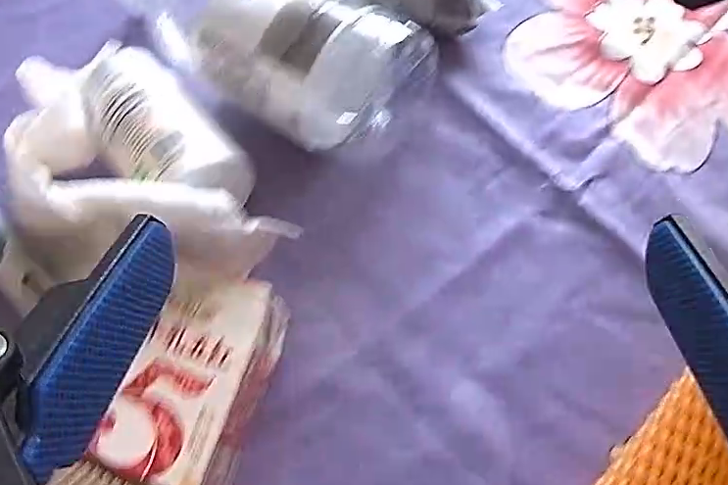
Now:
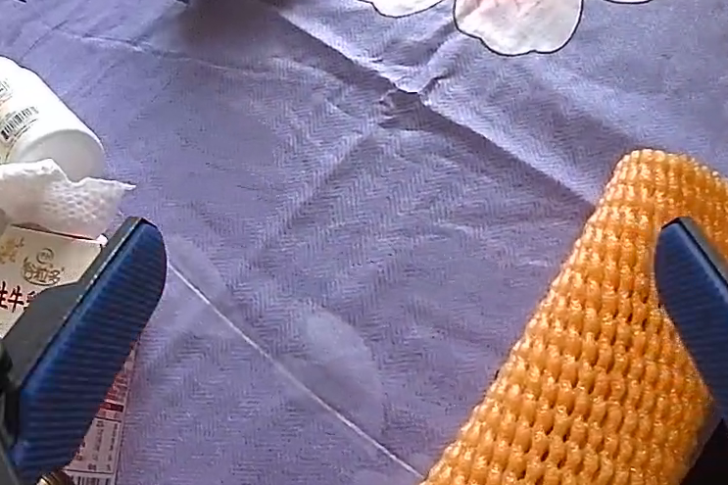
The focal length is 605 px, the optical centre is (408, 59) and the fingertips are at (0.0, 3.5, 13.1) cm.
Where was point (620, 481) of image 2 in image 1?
out of view
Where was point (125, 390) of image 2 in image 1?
[249, 425]
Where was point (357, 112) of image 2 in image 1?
[515, 195]
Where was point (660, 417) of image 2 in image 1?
out of view
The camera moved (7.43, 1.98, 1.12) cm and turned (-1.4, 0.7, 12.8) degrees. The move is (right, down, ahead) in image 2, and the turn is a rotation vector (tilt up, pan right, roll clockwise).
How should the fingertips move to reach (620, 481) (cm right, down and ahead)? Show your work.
Match in image 1: out of view, so can't triangulate
Estimated depth ≈ 12.3 cm
Right of the camera ≈ 5.6 cm
Down from the camera ≈ 11.1 cm
Offset = (right, down, depth) - fingertips = (5.6, 11.1, 12.3) - (0.0, 3.5, 13.1) = (5.6, 7.6, -0.8) cm
Between the fingers? no
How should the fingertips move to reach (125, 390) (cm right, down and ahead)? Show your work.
Match in image 1: (249, 425)
Lens distortion: too large to triangulate
Estimated depth ≈ 18.1 cm
Right of the camera ≈ -10.4 cm
Down from the camera ≈ 12.2 cm
Offset = (right, down, depth) - fingertips = (-10.4, 12.2, 18.1) - (0.0, 3.5, 13.1) = (-10.4, 8.7, 5.0) cm
Between the fingers? no
